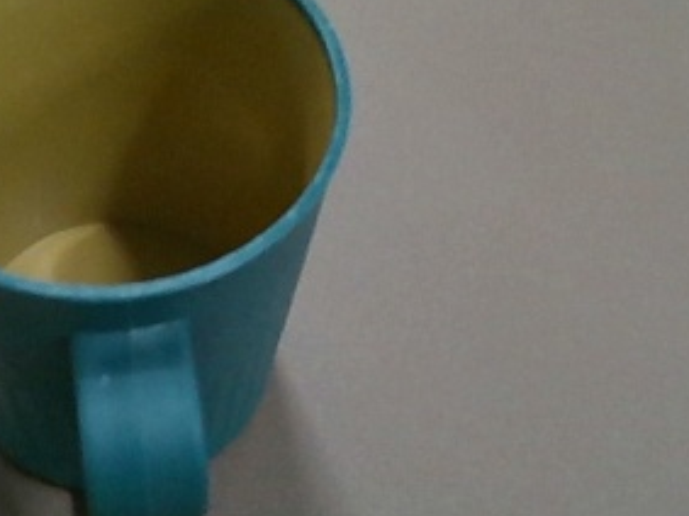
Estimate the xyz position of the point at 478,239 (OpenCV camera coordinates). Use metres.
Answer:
(0.036, -0.005, 0.267)

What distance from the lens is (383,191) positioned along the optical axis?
0.270 metres

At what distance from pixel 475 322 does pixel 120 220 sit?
9.6 cm

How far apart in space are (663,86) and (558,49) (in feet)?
0.111

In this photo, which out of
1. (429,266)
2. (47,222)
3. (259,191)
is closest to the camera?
(259,191)

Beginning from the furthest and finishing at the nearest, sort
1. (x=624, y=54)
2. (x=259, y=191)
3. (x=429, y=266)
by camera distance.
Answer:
(x=624, y=54) → (x=429, y=266) → (x=259, y=191)

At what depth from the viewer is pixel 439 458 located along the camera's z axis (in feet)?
0.750

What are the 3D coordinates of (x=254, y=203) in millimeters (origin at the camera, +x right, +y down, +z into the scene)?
(-21, -12, 217)

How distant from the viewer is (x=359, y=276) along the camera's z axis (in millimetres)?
253

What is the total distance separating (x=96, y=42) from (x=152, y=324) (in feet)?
0.260

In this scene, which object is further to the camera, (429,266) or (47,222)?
(429,266)

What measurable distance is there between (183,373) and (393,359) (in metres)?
0.112

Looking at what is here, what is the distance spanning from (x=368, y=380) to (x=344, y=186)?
61 millimetres

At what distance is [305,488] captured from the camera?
218mm

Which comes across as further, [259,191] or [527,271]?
[527,271]

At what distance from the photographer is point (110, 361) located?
133 mm

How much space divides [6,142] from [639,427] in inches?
6.55

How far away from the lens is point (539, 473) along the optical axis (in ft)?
0.759

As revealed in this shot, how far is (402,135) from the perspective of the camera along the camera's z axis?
0.928 feet

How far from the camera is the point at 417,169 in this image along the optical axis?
27.7cm

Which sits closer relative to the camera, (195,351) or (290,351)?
(195,351)

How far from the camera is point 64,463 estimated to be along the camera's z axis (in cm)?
18.9

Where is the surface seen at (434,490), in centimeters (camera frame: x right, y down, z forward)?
(2.0, 5.4, 22.4)
